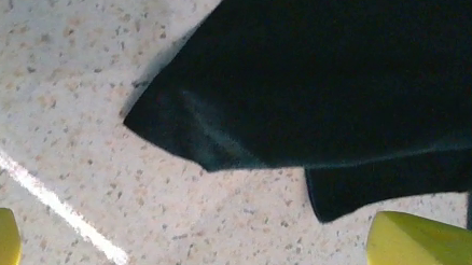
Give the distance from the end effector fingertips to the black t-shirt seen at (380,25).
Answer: roughly 134 millimeters
